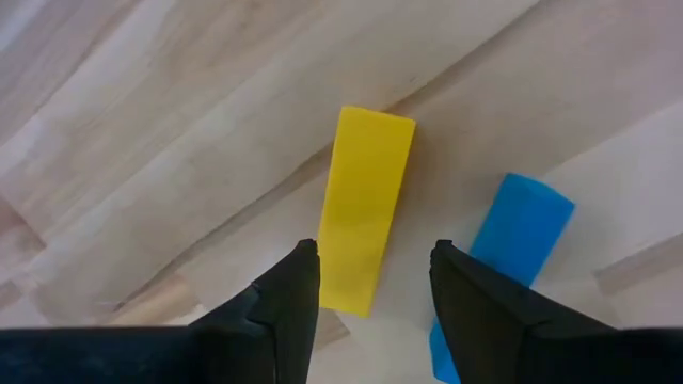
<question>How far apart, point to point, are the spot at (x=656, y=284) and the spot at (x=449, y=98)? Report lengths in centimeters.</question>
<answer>approximately 10 cm</answer>
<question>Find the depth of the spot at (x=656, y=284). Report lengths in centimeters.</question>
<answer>approximately 13 cm</answer>
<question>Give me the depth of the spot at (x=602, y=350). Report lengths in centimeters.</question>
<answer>approximately 4 cm</answer>
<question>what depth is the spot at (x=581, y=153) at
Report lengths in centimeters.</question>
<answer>approximately 12 cm</answer>
